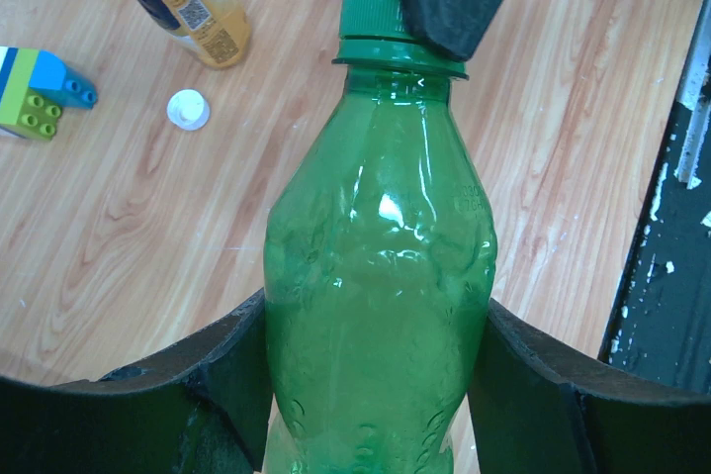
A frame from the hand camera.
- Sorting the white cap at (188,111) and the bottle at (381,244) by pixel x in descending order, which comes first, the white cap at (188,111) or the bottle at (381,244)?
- The bottle.
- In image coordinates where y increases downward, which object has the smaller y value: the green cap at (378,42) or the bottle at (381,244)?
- The green cap.
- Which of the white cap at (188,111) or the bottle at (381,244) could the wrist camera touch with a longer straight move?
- The white cap.
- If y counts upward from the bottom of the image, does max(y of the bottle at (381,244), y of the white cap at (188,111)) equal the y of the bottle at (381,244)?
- No.
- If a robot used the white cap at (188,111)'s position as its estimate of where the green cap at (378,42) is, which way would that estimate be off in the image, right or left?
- Left.
